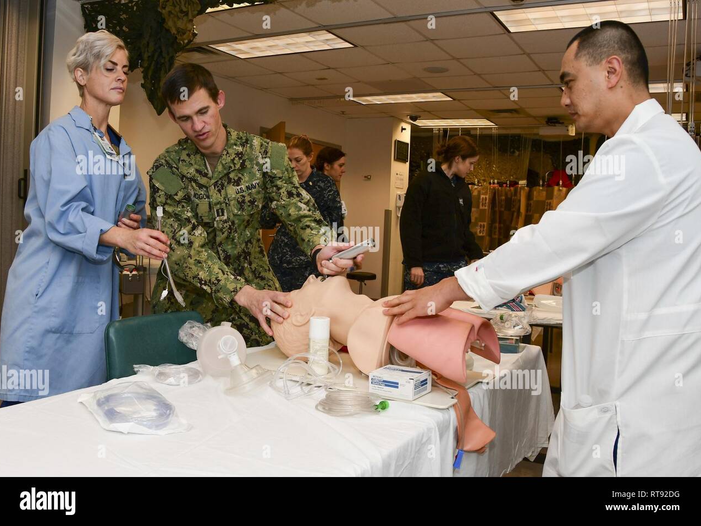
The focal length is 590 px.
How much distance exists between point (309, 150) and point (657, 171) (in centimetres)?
320

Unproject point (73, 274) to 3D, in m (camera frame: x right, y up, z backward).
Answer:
(-0.95, -0.04, -2.02)

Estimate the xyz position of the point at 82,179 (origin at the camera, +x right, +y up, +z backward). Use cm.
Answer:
(-89, 28, -196)

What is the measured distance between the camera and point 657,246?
51.9 inches

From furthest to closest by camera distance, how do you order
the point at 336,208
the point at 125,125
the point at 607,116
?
the point at 125,125 > the point at 336,208 > the point at 607,116

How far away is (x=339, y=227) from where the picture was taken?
4.09 m

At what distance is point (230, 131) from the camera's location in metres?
2.37

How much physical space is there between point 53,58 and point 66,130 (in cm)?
289

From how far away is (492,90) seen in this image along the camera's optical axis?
24.6ft

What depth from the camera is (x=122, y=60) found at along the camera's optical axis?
216 centimetres

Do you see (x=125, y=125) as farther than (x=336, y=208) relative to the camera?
Yes

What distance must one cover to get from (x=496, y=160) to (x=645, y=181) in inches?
379

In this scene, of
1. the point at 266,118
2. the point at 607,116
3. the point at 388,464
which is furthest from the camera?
the point at 266,118

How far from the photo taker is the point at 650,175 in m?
1.27

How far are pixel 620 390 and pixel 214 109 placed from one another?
1648 mm

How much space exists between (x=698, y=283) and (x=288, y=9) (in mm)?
4343

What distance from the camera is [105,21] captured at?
4540mm

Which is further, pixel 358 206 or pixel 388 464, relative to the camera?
pixel 358 206

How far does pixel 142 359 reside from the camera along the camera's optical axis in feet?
6.39

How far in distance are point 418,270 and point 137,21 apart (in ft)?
9.39

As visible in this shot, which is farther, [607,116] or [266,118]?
[266,118]

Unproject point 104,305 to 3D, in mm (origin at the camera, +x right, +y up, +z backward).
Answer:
(-880, -150, -2100)

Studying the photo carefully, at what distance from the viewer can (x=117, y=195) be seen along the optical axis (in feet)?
7.12
